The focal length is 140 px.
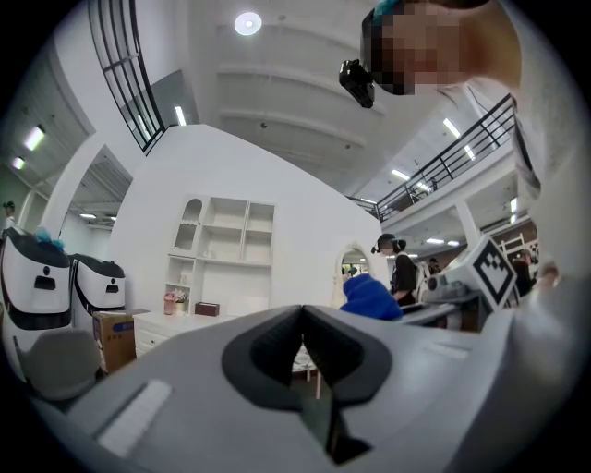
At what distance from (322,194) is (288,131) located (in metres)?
3.777

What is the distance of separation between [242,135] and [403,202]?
583.7cm

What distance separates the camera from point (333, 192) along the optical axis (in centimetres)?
202.8

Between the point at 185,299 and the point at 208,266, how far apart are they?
1.360ft

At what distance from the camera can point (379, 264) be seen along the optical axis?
5.960 feet

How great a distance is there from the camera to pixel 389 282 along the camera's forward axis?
179.4cm

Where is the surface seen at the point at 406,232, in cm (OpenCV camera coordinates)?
(335.7, -13.0, 369.8)

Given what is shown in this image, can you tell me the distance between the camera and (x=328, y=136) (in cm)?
420.4

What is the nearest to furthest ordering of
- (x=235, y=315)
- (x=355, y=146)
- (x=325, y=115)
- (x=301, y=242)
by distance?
(x=235, y=315) < (x=301, y=242) < (x=325, y=115) < (x=355, y=146)

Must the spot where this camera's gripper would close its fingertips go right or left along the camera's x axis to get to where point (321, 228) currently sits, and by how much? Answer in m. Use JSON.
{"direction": "right", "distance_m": 0.279}

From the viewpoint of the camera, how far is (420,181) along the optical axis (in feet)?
10.038

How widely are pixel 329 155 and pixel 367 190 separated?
229.3 cm

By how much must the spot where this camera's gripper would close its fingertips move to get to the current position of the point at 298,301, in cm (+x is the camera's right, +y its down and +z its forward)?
(-1.5, 64.1, 128.1)

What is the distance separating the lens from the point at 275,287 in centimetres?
120.9

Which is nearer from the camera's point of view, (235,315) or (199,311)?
(199,311)

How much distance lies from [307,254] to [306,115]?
4610 millimetres

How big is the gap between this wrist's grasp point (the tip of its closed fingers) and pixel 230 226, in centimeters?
133.3

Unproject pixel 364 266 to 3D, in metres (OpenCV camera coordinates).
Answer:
(0.901, 0.418, 1.796)

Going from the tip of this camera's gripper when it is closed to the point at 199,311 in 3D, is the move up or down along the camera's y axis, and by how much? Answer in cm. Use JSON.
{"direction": "down", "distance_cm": 63.7}

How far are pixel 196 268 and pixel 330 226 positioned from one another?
1583mm

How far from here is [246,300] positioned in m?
1.272

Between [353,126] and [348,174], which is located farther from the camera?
[348,174]

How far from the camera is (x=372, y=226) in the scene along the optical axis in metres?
2.041

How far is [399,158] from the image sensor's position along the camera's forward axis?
4.017 metres

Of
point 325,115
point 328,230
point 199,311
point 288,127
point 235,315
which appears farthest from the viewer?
point 288,127

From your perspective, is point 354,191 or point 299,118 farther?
point 354,191

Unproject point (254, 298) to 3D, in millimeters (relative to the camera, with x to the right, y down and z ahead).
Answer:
(-457, 636, 1301)
